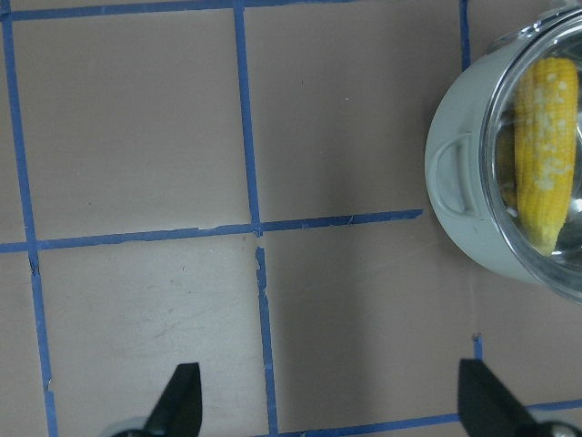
Would you say the corn at (546, 163) is left or right of the gripper? To bring the tool in line with the corn at (546, 163), nudge it right.
Estimate the distance between the camera and the corn at (546, 163). From the lens, the corn at (546, 163) is about 379 mm away.
